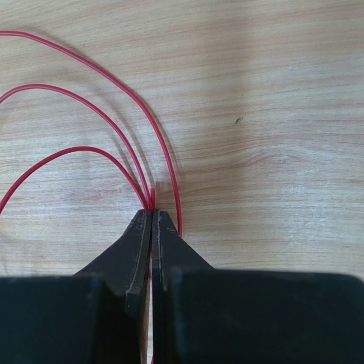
> Estimate how far from the lens point (274, 190) is. No need to be exact.
14 cm
> Estimate how far from the lens point (154, 206) is. No need to be exact.
15 cm
> Estimate how far from the lens point (3, 208) is. No need to be exact.
16 cm
> Estimate how far from the lens point (153, 178) is. No need to be exact.
15 cm
> Estimate how far from the lens point (305, 208) is. No need to be exact.
14 cm
> Estimate how far from the lens point (241, 110) is. No need to be exact.
13 cm
> Give the depth of point (274, 43) relative to the camera. No need to be exact.
12 cm
